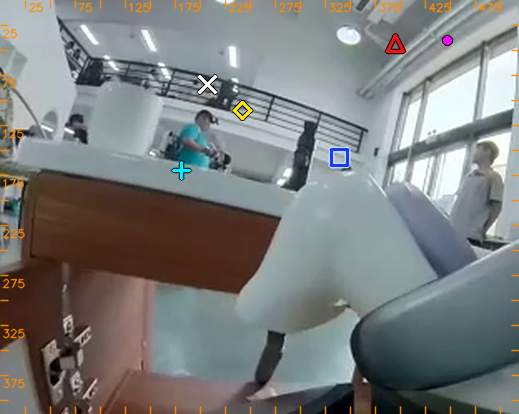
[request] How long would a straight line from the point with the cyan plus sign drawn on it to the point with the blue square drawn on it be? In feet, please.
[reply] About 21.4ft
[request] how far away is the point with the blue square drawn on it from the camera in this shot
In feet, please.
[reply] About 20.6ft
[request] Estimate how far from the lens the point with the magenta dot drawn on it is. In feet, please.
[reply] About 11.8ft
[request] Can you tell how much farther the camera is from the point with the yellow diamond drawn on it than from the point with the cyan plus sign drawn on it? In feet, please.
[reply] About 20.3ft
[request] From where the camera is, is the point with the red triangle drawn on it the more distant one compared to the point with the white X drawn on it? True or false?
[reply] False
